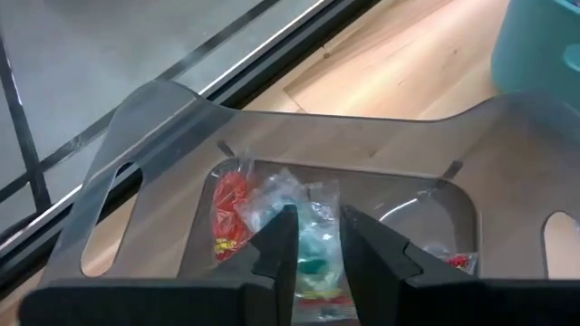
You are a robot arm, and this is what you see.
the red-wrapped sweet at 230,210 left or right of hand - Left.
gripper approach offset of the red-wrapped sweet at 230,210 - 6.7 cm.
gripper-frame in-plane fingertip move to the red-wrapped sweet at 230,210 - 4.9 cm to the left, 3.4 cm down.
